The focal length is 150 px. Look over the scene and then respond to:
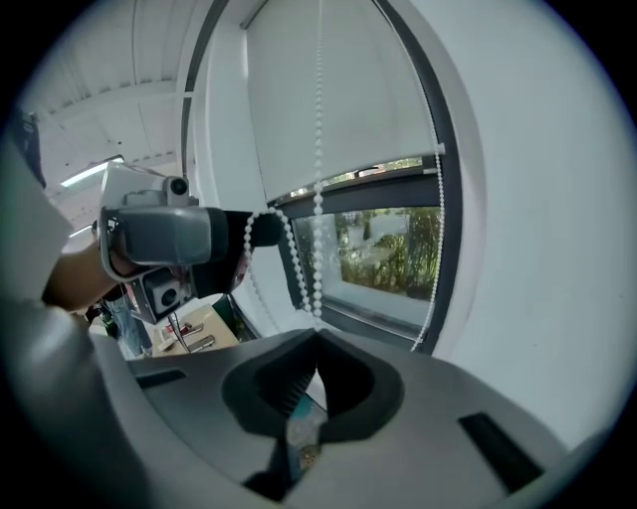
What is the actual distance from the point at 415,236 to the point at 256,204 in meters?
0.730

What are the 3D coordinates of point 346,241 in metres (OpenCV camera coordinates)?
(0.131, -0.074, 0.738)

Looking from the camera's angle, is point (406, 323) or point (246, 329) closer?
point (406, 323)

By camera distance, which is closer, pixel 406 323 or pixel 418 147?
pixel 418 147

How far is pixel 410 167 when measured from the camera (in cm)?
30.3

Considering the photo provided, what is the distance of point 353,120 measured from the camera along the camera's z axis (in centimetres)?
30.8

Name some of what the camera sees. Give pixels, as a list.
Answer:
- bead chain [318,198]

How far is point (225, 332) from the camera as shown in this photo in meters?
0.636

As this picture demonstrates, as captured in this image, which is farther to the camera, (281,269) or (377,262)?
(281,269)

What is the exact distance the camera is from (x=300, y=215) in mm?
648

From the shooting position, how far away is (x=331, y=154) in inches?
15.38

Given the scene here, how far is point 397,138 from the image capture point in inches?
10.54

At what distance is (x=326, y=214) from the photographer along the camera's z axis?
0.547 meters

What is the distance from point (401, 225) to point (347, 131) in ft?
1.243

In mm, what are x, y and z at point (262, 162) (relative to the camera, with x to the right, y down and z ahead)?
(-285, -458, 638)

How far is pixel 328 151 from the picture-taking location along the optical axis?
0.392 meters

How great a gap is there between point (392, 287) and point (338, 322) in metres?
0.319

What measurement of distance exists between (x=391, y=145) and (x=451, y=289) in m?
0.367
